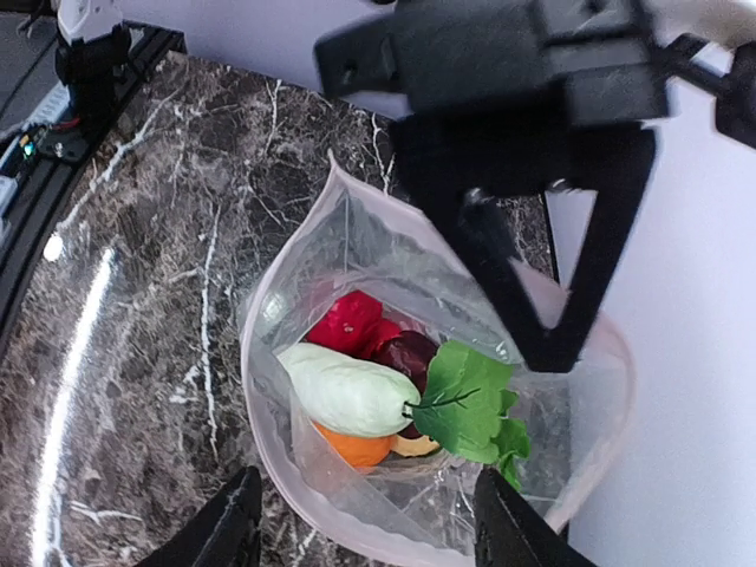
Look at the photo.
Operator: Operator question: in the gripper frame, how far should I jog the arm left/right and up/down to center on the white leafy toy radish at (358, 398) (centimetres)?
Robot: Shift 0.6 cm left and 7.8 cm down.
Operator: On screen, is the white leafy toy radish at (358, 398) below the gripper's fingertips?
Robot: No.
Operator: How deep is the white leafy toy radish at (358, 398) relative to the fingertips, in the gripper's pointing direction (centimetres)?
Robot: 12.4 cm from the fingertips.
